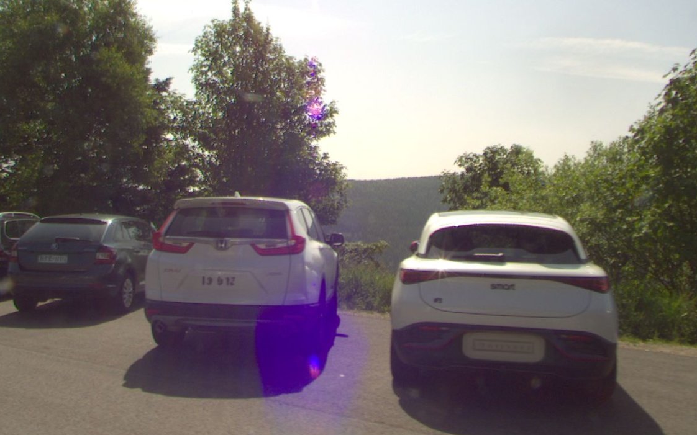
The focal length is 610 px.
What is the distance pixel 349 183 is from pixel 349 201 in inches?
27.2

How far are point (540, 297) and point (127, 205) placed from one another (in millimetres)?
17267

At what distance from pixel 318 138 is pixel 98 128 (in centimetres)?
759

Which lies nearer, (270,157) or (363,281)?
(363,281)

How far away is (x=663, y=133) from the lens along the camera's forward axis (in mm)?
10036

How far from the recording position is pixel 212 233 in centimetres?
676

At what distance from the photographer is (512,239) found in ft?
17.0

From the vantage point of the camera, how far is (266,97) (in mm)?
19315

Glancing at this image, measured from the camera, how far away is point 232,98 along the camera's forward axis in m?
18.7

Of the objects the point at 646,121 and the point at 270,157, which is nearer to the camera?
the point at 646,121

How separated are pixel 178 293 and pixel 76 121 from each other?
1241 cm

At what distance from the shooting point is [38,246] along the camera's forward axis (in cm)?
839

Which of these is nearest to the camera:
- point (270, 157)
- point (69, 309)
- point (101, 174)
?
point (69, 309)

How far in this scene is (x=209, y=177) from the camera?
19.7m

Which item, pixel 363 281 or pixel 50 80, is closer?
pixel 363 281

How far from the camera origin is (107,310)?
30.2ft

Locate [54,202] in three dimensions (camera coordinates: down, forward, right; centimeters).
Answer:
(-39, 1625, -810)

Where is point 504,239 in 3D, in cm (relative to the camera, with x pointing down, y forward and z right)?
(17, 518, 128)

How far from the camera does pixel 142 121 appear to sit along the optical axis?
17.0m

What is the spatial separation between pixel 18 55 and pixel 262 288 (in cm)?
1461

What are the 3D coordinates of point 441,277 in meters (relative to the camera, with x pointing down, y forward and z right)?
(0.45, 4.87, 0.72)

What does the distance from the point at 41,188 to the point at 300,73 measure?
9.10m

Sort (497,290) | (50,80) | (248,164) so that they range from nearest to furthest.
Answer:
(497,290) < (50,80) < (248,164)
